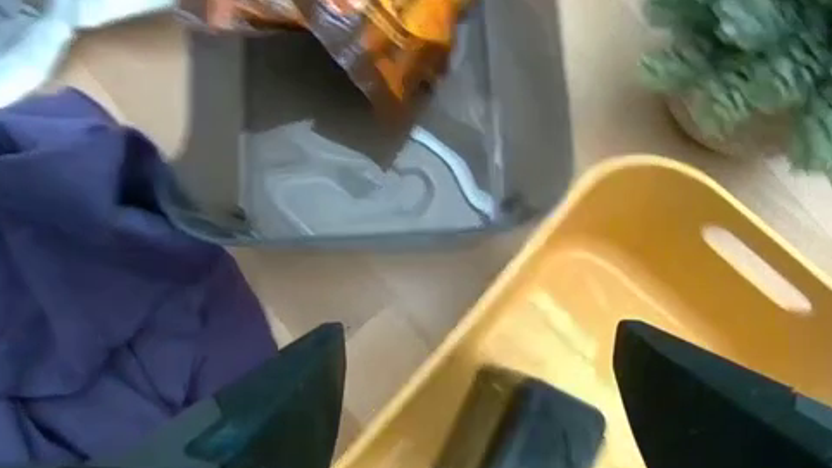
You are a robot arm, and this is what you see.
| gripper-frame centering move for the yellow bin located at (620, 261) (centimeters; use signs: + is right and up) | [+8, -4] |
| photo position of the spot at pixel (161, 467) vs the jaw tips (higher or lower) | lower |
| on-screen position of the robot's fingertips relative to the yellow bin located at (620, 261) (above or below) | below |
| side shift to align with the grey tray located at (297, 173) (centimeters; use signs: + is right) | -7 |
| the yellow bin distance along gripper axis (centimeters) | 15 |
